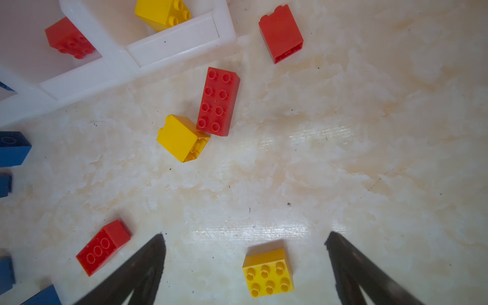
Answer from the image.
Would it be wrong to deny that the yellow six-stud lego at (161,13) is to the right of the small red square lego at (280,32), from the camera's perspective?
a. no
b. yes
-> a
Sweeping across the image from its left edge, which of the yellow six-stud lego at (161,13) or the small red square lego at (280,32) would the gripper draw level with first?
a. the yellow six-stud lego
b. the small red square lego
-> a
